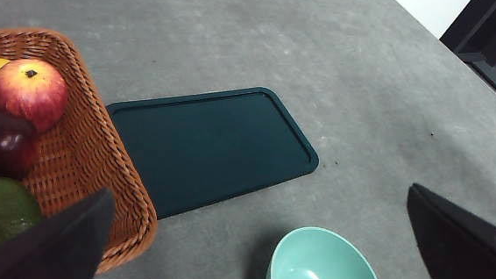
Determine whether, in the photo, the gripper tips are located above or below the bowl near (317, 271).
Above
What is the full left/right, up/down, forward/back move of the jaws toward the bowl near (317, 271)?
Right: 6 cm; down: 25 cm; forward: 24 cm
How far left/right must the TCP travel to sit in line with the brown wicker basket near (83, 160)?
Left: 19 cm
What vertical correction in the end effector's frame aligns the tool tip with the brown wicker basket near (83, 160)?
Down: 13 cm
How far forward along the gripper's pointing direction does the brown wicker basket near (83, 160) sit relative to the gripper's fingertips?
26 cm
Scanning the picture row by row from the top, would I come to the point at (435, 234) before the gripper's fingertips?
No
